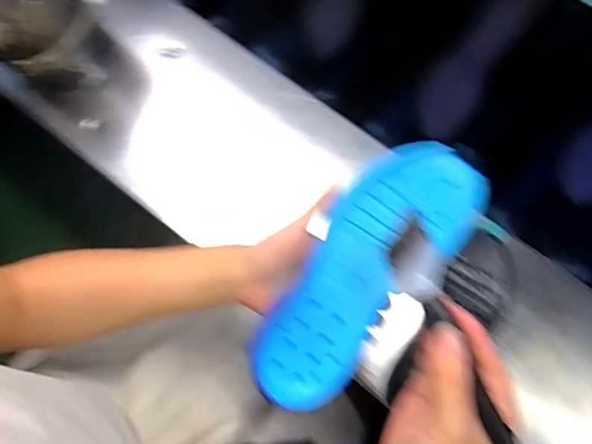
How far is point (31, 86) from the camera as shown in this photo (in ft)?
1.872

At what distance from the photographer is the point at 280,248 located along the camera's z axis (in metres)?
0.369

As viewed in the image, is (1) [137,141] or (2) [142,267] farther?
(1) [137,141]

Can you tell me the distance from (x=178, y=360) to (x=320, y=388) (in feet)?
0.498

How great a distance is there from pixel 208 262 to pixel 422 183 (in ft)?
0.577

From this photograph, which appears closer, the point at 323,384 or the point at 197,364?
the point at 323,384

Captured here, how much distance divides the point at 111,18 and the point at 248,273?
0.417 m

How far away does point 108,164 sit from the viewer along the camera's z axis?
0.586 meters

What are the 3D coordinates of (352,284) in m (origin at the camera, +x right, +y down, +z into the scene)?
(0.043, 0.048, 0.364)

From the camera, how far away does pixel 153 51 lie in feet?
1.946

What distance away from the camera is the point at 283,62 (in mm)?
634

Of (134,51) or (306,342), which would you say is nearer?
(306,342)

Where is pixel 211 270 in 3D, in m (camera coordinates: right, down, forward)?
(-0.067, 0.039, 0.374)

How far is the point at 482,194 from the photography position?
0.345 m

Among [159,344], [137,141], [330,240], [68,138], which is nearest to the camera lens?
[330,240]

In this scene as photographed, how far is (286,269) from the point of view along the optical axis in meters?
0.369

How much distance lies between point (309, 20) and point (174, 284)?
44.2 centimetres

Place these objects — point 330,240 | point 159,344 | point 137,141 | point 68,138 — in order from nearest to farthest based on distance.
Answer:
point 330,240
point 159,344
point 68,138
point 137,141

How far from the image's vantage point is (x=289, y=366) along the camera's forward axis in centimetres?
37.0

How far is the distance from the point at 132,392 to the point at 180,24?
0.439m

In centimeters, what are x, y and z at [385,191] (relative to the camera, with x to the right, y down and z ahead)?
(6.7, -2.3, 35.5)

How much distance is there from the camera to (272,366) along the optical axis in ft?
1.208

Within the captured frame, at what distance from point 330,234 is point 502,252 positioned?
24.3cm
